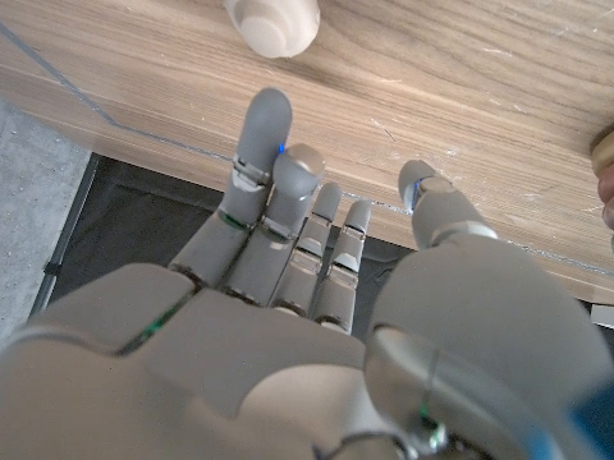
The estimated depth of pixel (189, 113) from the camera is 335 millimeters.
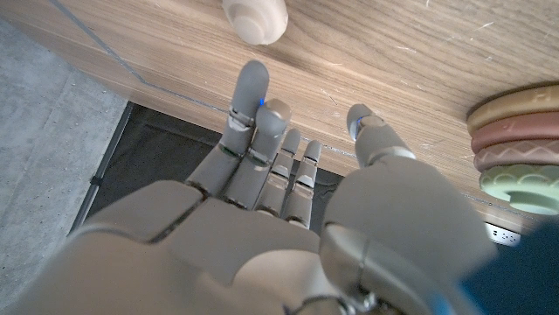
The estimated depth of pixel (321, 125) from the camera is 343 millimeters.
